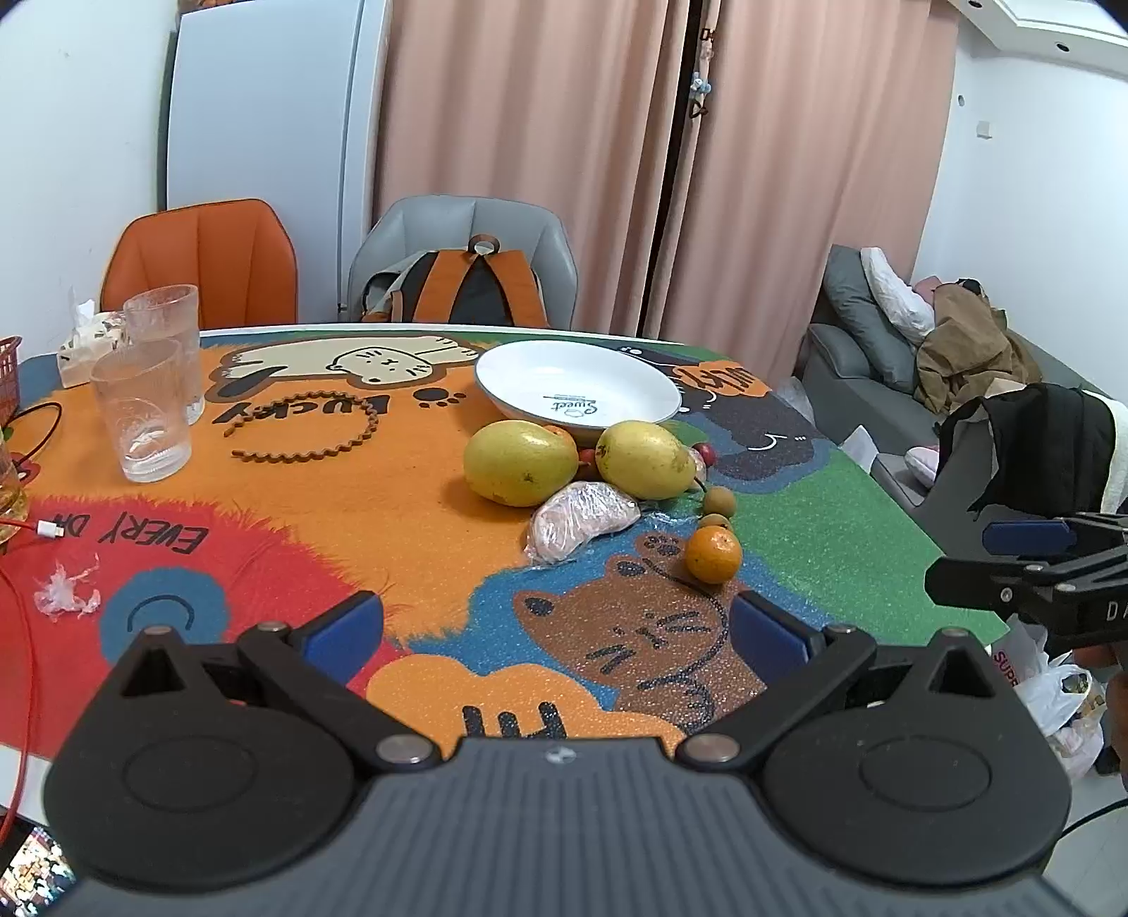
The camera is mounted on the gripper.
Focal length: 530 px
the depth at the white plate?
roughly 22 inches
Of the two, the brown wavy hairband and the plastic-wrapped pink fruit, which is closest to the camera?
the plastic-wrapped pink fruit
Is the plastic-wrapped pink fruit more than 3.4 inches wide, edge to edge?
no
